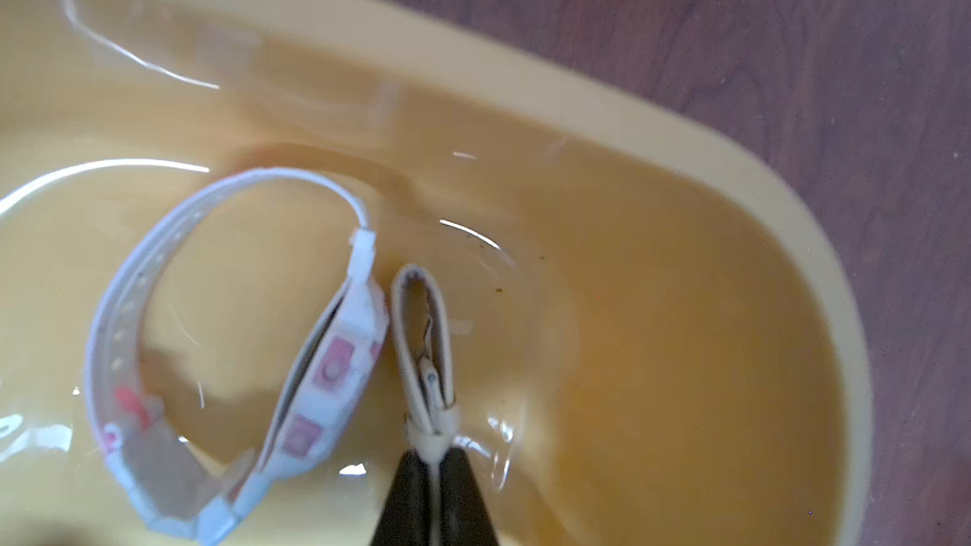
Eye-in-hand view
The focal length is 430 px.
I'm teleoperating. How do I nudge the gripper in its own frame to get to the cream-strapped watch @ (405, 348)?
Left by 0.4 inches / up by 0.8 inches / forward by 0.7 inches.
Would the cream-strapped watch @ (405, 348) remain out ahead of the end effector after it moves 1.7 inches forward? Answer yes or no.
No.
